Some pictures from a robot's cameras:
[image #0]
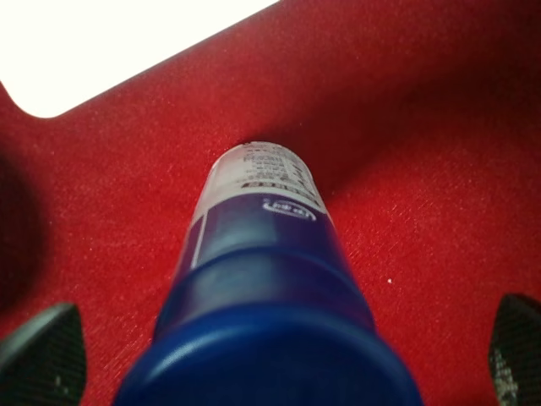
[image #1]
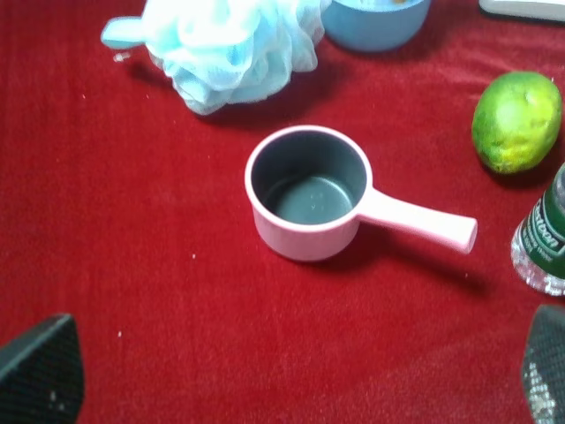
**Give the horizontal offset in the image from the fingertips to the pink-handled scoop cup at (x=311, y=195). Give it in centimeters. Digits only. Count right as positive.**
1.7

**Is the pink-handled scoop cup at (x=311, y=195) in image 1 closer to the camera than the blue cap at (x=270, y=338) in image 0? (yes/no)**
no

